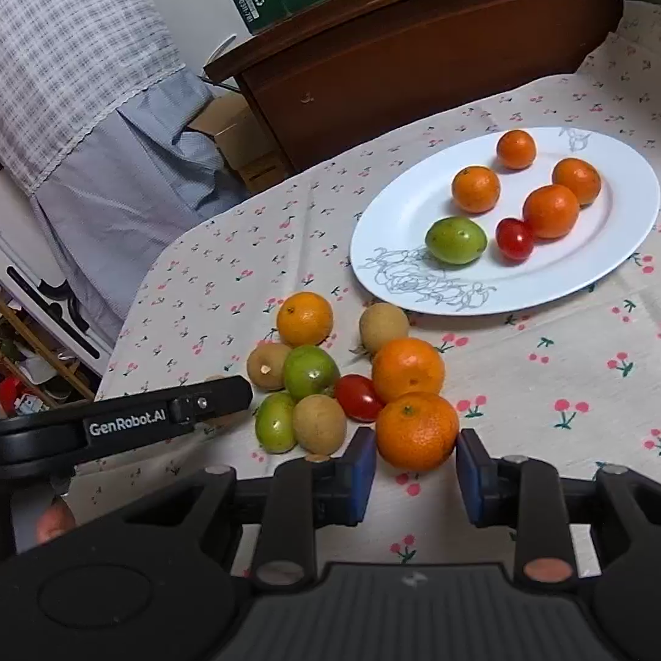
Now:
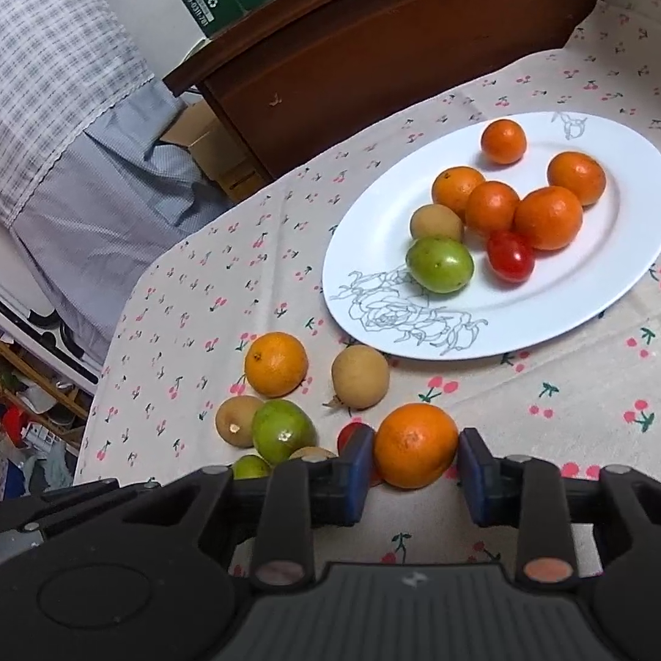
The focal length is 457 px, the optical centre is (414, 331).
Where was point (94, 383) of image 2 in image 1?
[96, 356]
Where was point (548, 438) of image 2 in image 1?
[543, 379]
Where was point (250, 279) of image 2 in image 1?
[277, 254]
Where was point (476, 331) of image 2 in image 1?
[486, 295]
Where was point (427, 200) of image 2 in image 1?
[447, 193]
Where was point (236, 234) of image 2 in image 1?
[263, 216]
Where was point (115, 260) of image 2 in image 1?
[132, 237]
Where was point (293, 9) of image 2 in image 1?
[336, 15]
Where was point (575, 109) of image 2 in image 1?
[581, 127]
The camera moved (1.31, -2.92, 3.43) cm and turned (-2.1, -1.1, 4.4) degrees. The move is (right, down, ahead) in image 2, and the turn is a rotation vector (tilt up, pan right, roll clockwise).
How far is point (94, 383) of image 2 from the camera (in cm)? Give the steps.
Same point in image 1: (96, 356)
Lens distortion: too large to triangulate
Depth ≈ 78.1 cm
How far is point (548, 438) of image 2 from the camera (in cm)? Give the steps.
Same point in image 1: (543, 379)
Lens distortion: too large to triangulate
Depth ≈ 15.9 cm
